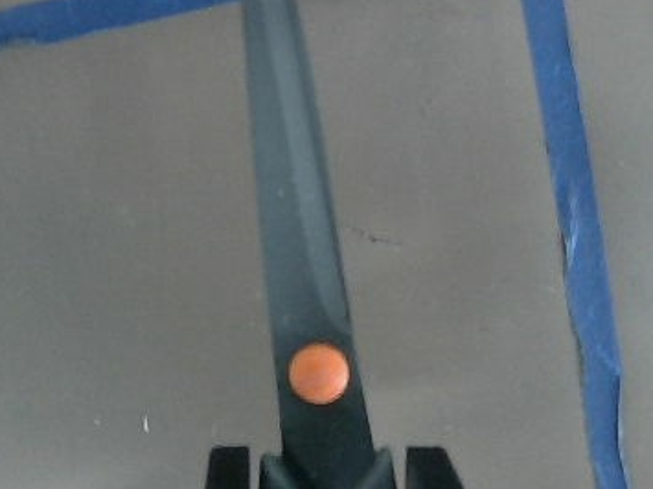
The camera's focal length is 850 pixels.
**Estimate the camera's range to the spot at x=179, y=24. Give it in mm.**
about 212 millimetres

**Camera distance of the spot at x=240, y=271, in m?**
about 0.223 metres

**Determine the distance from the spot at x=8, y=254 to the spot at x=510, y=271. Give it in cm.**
about 13.2 centimetres

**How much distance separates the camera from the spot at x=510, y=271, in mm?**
about 228 millimetres

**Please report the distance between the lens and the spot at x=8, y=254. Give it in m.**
about 0.218 metres

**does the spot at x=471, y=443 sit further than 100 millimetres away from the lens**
yes

